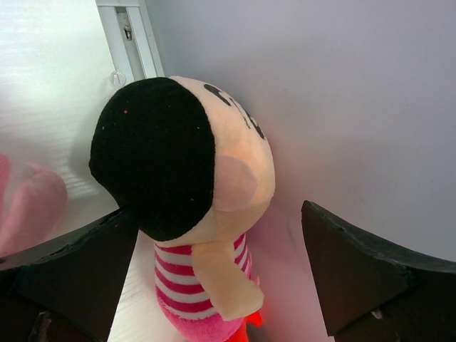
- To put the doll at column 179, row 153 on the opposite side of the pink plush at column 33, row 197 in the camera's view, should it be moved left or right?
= left
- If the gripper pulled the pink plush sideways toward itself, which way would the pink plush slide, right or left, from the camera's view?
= right
